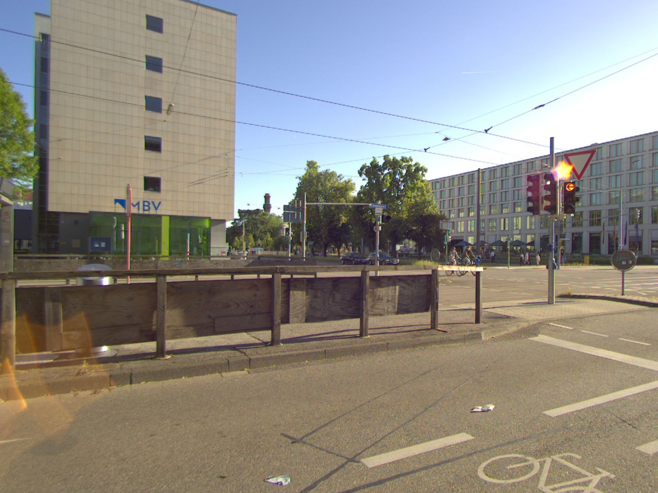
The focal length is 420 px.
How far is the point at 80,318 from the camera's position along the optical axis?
4.87 meters

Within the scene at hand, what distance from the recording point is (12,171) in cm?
2951

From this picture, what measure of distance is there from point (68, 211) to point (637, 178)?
87.3 meters

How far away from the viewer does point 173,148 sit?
37824 millimetres

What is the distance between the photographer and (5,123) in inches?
1099

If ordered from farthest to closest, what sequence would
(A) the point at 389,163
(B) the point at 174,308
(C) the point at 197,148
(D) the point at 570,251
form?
(D) the point at 570,251 → (A) the point at 389,163 → (C) the point at 197,148 → (B) the point at 174,308

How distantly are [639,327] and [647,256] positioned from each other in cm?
7439

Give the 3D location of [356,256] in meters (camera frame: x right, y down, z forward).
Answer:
(3.42, 1.24, 51.56)

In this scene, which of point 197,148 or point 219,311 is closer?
point 219,311

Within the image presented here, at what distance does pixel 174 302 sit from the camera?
5.32 metres

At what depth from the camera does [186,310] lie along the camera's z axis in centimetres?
540

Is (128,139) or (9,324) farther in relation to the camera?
(128,139)

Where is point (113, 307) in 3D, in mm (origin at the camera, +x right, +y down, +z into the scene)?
(-2472, 682, 5042)

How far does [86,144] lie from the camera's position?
35.0m

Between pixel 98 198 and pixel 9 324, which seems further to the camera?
pixel 98 198

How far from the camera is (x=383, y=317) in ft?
26.8

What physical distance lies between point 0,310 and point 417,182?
61.9m

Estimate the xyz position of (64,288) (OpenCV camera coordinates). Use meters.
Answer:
(-2.88, 0.44, 4.84)

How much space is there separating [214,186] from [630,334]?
1436 inches

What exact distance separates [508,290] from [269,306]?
11147 mm

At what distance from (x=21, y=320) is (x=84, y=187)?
34.7m

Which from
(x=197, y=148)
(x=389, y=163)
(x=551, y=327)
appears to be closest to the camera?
(x=551, y=327)

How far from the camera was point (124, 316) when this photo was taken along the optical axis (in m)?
5.09
